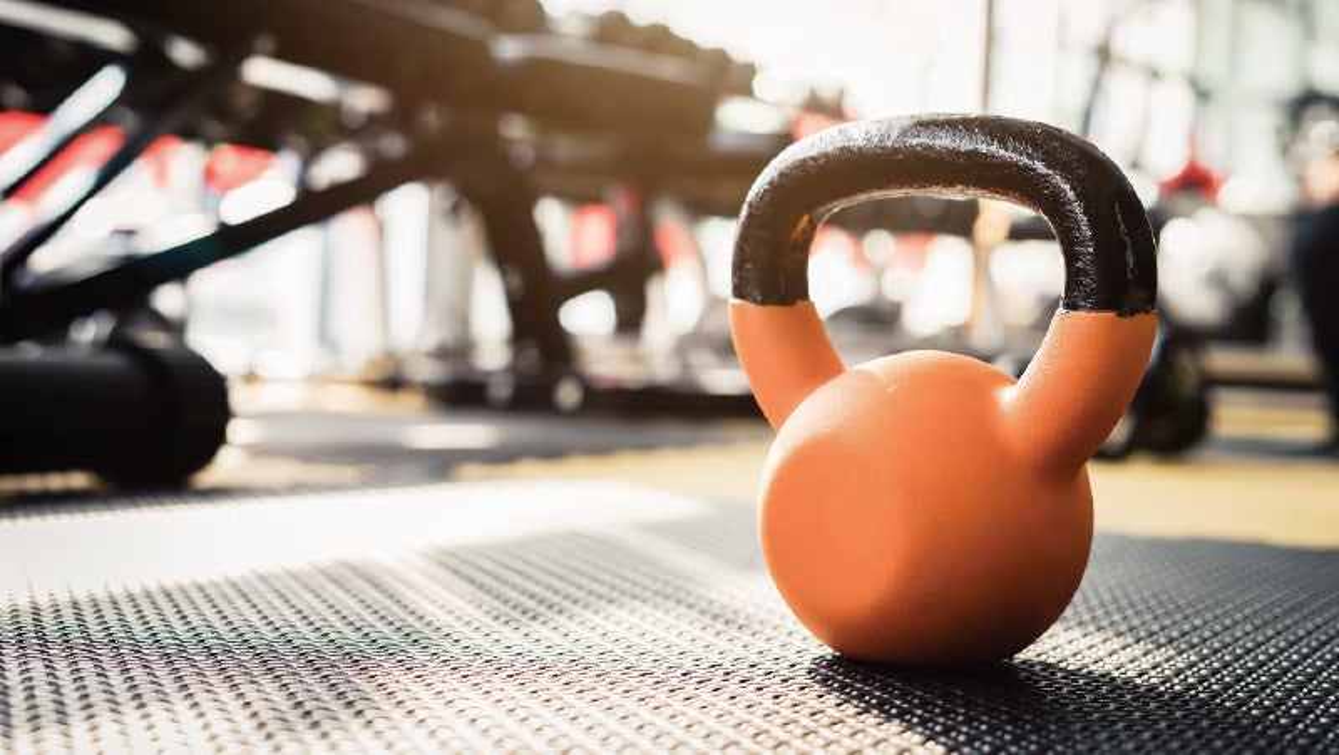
Range to the kettlebell at column 936, row 432, in centimetres? Round it. Answer in a sentence.
The camera is 66 cm from the kettlebell at column 936, row 432.
Tell me if the black kettlebell handle is beyond 30 cm from the camera. True or false?
True.
What distance is the surface at column 1117, row 382 from the camera at, in centimetres? Round it. Tell me briefly.
Close to 65 cm.
